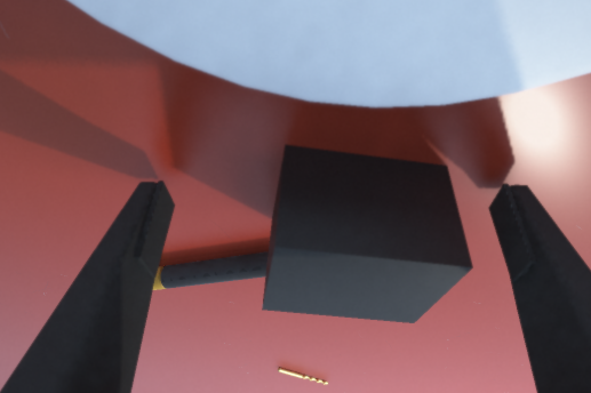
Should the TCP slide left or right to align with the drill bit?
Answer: left
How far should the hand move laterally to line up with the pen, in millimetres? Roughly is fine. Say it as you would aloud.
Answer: forty-six millimetres left
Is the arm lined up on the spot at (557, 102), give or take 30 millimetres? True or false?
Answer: false
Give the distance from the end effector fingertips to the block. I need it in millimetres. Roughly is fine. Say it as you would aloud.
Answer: twenty-six millimetres
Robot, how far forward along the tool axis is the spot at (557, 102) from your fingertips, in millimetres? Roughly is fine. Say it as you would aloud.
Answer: five millimetres
